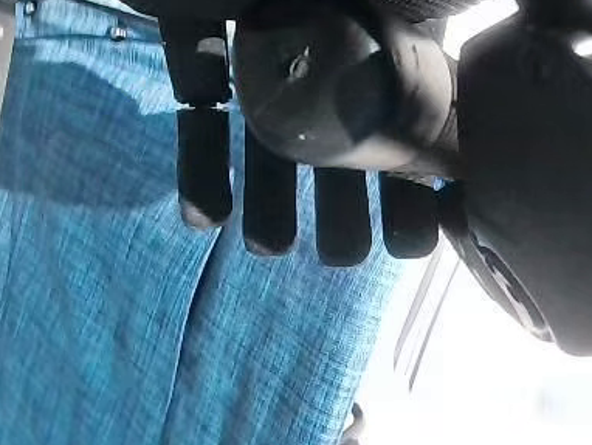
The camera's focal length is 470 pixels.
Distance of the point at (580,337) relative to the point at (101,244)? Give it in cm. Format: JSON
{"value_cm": 29.8}
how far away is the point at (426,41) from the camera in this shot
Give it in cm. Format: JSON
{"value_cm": 7.9}
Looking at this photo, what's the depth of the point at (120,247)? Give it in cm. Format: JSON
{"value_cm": 30.9}
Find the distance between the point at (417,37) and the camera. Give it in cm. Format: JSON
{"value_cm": 7.7}
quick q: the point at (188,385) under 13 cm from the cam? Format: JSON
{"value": false}
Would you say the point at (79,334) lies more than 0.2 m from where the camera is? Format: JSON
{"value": true}
